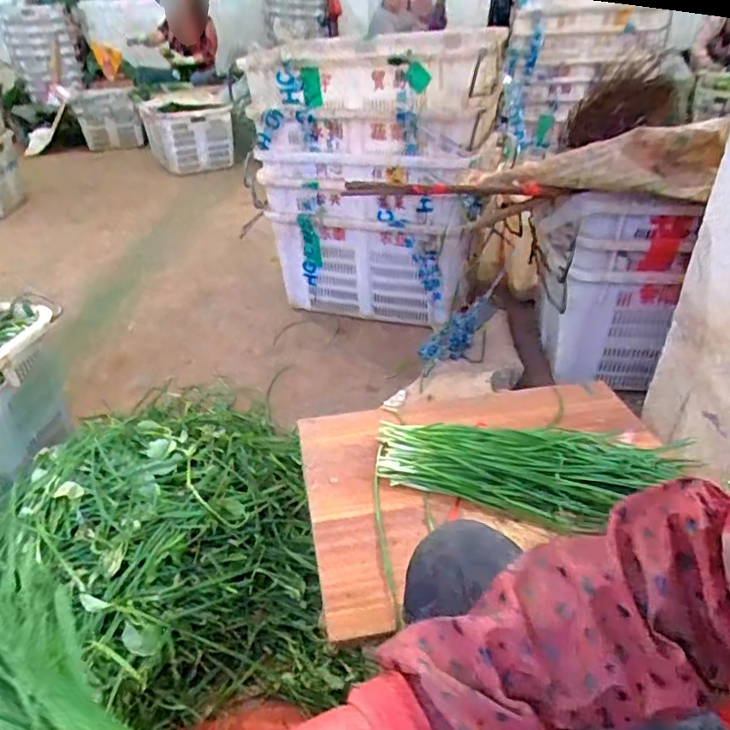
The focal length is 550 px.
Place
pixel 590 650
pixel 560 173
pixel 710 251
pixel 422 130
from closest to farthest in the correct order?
pixel 590 650 < pixel 710 251 < pixel 560 173 < pixel 422 130

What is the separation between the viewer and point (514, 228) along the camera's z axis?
1579mm

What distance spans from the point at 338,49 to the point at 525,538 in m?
1.377

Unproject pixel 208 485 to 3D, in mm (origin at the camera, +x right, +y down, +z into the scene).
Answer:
(-283, 217, 995)

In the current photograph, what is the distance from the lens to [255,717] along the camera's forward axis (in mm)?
800

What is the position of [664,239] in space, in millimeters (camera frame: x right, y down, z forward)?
(602, -253, 1111)

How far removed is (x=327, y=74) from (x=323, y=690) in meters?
1.330

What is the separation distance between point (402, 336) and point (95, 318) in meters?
0.921

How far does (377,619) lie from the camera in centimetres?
62.7

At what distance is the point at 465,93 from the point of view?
1.278 metres

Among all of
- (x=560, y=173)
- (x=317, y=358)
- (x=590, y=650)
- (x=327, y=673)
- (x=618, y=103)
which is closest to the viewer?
(x=590, y=650)

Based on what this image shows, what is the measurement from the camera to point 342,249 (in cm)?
162.9

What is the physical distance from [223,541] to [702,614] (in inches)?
30.39

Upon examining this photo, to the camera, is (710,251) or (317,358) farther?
(317,358)

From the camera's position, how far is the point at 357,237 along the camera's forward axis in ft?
5.202

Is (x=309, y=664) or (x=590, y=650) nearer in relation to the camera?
(x=590, y=650)

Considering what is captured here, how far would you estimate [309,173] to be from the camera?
1526mm

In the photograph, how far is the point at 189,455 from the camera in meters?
1.010

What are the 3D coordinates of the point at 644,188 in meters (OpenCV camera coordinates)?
(0.537, -0.339, 1.059)

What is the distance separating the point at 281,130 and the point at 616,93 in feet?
2.721

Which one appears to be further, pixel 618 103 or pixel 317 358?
pixel 317 358

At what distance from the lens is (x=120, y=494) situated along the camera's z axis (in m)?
0.905

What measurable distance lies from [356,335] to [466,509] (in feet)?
3.331
